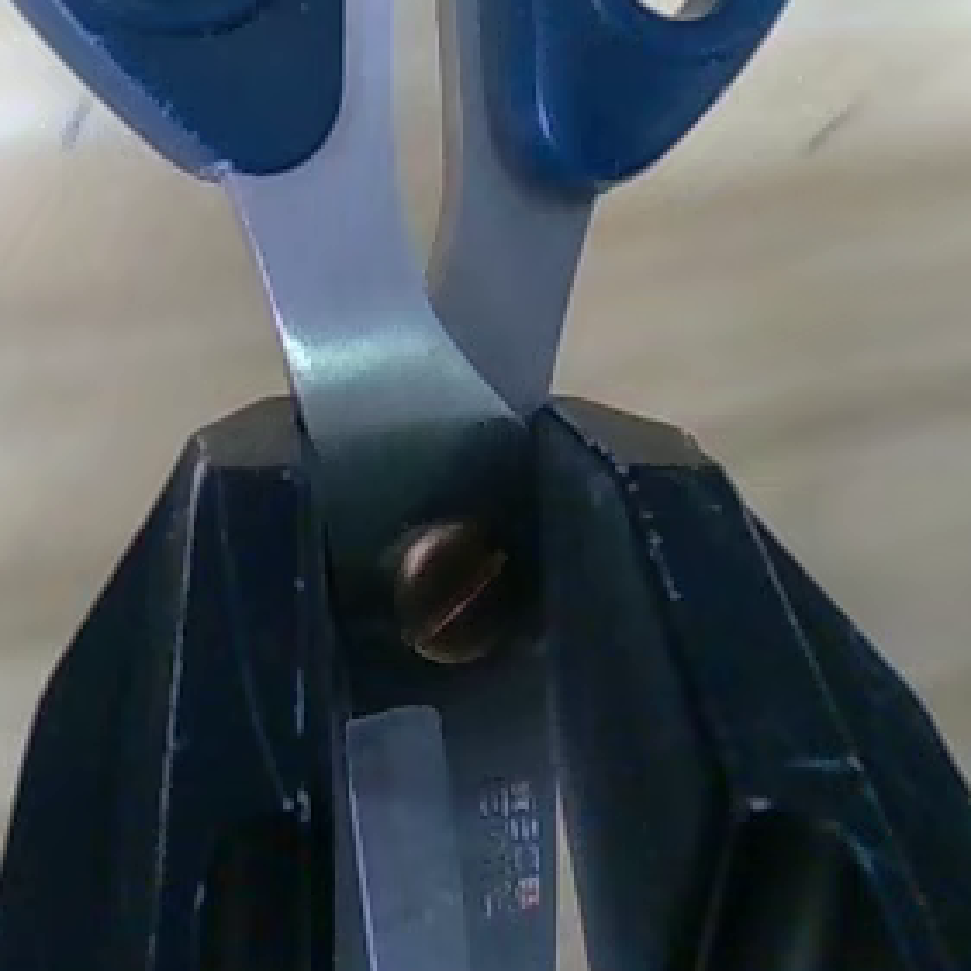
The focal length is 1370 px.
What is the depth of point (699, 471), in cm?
8.5
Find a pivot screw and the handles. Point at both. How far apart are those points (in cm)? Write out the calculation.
Pivot screw: at (444, 589), depth ~ 9.3 cm
Handles: at (243, 84), depth ~ 8.4 cm
Difference across the image ~ 3.6 cm
Depth difference = 9.3 - 8.4 = 0.9 cm
Distance = sqrt(difference across the image**2 + depth difference**2) = sqrt(3.6**2 + 0.9**2) = 3.7 cm
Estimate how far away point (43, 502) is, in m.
0.141
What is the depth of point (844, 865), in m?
0.062
